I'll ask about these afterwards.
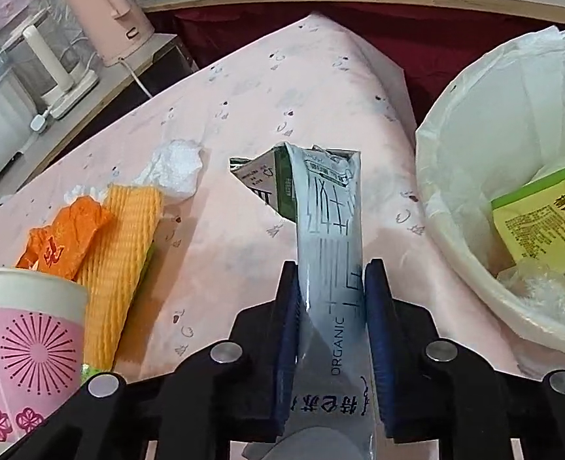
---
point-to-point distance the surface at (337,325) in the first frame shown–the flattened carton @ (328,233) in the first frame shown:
27 mm
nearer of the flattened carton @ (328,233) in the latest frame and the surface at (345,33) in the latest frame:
the flattened carton @ (328,233) in the latest frame
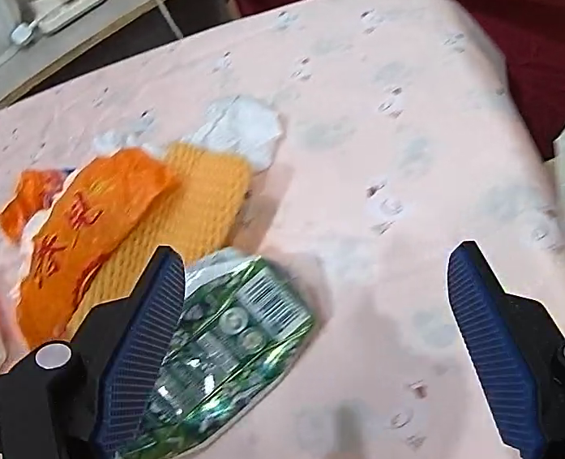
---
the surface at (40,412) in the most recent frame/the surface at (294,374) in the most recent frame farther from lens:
the surface at (294,374) in the most recent frame
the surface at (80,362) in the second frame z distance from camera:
80 mm
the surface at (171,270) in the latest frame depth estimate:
112 mm
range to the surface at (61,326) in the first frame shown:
155 mm
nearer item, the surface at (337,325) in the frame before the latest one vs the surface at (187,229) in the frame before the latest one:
the surface at (337,325) in the frame before the latest one
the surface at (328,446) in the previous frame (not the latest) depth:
95 mm
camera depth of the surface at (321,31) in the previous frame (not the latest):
418 mm
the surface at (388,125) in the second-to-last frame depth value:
285 mm
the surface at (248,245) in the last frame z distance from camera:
311 mm
